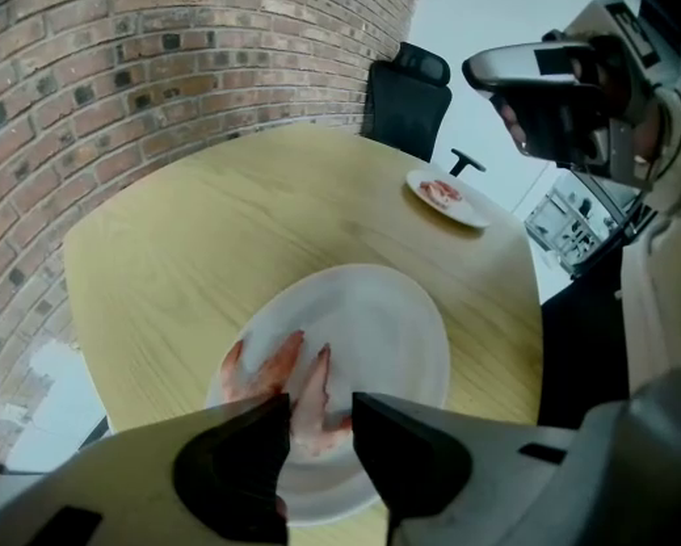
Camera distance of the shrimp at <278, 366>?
I'd estimate 0.106 m.
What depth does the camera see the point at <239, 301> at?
Estimated at 0.133 m.
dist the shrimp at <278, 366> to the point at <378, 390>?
0.066 m or so.
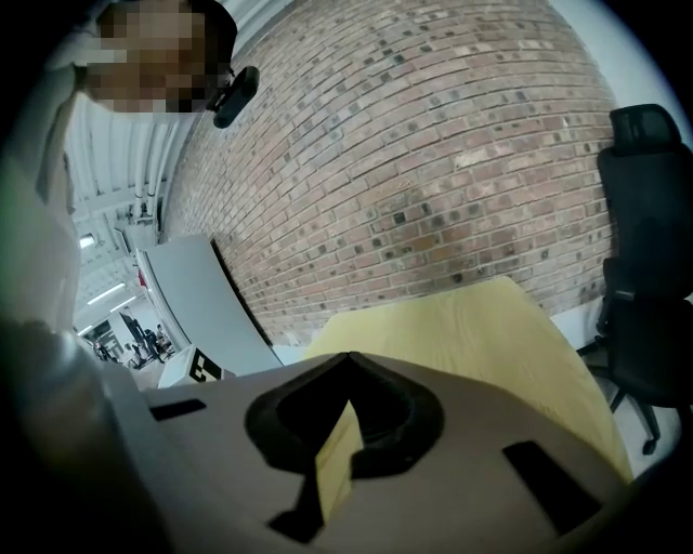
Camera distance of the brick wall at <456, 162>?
I'd estimate 0.441 m.
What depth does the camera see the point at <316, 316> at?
Estimated at 0.976 m.
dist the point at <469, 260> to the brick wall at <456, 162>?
0.360 m or so.
